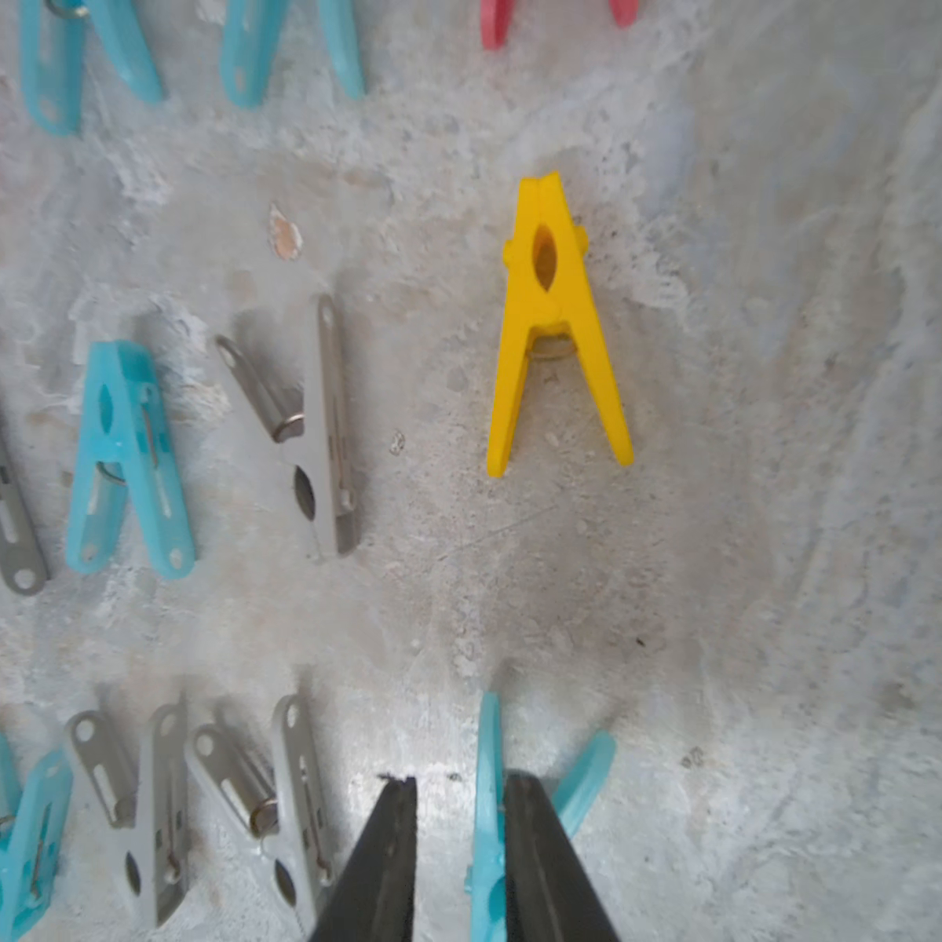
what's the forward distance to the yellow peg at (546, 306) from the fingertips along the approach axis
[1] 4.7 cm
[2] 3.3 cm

1

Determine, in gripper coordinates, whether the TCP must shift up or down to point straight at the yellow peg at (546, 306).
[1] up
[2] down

1

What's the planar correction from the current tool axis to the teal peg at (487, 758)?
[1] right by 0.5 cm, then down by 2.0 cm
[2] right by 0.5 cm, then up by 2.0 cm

1

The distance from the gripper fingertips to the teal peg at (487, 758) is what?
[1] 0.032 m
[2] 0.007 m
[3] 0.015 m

1

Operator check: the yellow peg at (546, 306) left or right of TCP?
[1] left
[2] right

2

